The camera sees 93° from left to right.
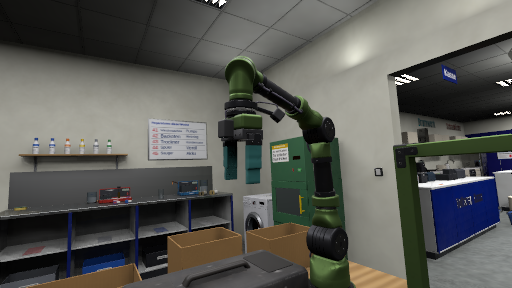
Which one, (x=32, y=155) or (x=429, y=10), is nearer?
(x=429, y=10)

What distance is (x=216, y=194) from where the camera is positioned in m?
3.46

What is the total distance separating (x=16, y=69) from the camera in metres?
2.97

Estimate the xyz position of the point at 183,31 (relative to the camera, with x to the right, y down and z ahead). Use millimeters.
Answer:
(-865, -1343, 2919)

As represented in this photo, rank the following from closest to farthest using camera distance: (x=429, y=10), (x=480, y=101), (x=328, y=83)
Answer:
(x=429, y=10) → (x=328, y=83) → (x=480, y=101)

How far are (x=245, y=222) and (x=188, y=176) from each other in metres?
1.23

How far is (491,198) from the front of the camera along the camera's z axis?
4.26 m

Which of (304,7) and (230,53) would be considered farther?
(230,53)

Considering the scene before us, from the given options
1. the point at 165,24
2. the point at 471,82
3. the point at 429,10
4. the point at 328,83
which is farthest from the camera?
the point at 471,82

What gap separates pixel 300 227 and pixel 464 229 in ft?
12.18

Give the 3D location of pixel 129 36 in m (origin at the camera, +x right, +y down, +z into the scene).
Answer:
(-1.538, -1.307, 2.973)

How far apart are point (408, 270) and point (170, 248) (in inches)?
28.86

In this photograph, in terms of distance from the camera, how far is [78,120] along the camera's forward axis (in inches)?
127.80

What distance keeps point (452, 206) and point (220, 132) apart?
4097mm

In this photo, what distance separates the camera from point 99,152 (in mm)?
3333

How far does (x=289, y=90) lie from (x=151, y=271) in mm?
3003

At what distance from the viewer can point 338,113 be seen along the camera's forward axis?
9.547ft

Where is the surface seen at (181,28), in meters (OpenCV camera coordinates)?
(-0.870, -1.349, 2.857)

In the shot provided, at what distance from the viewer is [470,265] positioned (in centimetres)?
285.2

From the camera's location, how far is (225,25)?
2.84 meters

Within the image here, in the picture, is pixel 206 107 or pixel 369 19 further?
pixel 206 107

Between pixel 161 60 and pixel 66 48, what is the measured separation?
3.788 ft

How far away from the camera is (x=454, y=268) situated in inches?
109.91
